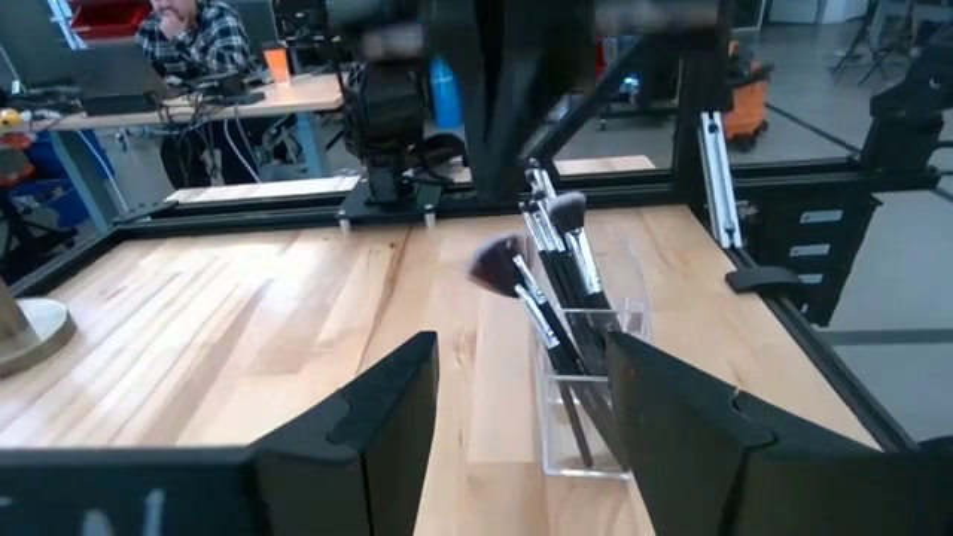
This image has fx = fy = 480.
Question: How far past the fingertips, in the pointing direction, is the slim makeup brush at (498, 270)? Roughly is fine.
Answer: 156 millimeters

Question: hand lined up w/ the slim makeup brush at (498, 270) to within 20 millimeters? True or false?
Answer: false

